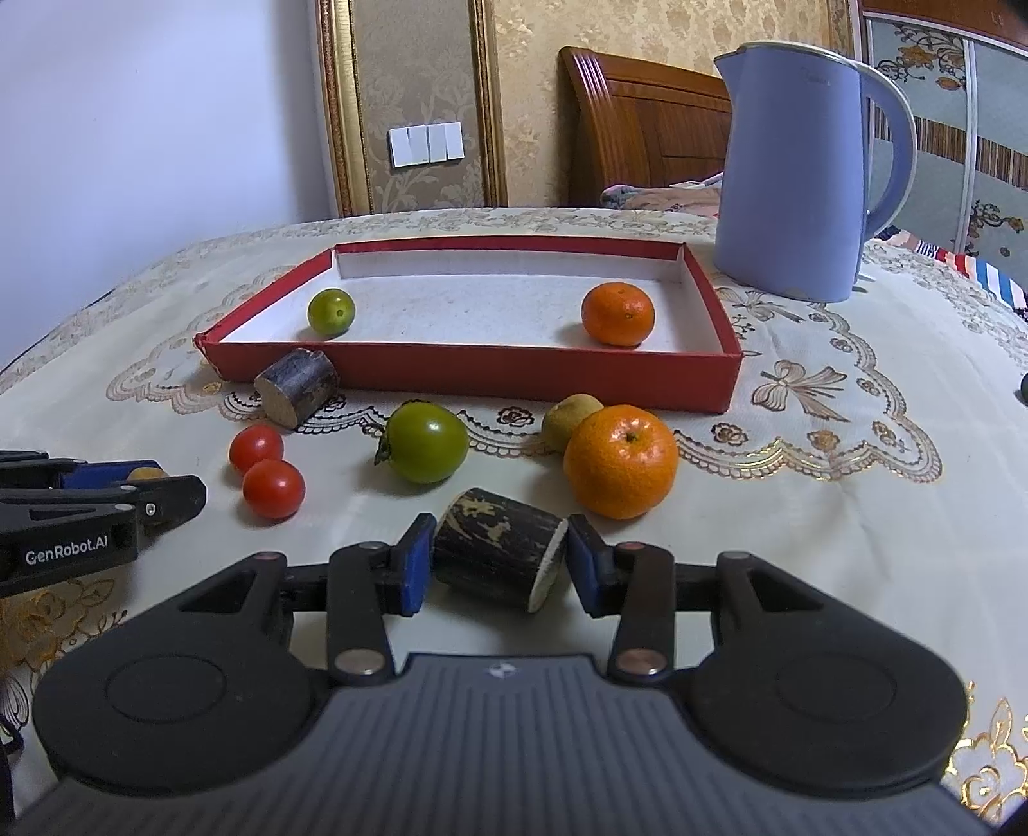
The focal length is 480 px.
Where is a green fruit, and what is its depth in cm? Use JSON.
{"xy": [423, 442], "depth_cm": 18.9}
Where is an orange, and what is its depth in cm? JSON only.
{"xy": [622, 454], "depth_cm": 16.6}
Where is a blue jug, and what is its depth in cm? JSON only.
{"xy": [794, 218], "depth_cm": 33.2}
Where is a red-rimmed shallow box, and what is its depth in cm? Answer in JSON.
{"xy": [476, 314], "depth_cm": 33.7}
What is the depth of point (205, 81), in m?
0.70
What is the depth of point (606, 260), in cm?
37.9
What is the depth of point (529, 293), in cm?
36.2
